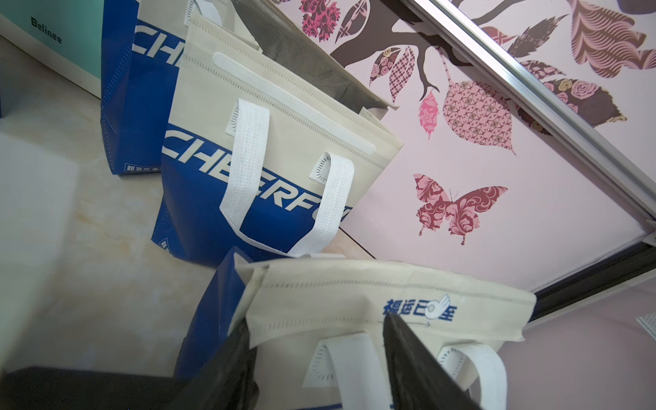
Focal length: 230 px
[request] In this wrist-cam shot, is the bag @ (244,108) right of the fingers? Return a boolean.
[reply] false
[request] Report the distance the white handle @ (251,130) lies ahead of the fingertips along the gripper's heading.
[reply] 128 mm
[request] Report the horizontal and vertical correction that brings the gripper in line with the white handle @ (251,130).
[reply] 57 mm to the left; 49 mm up
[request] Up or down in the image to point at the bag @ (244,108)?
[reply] up
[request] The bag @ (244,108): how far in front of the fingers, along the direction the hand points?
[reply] 133 mm
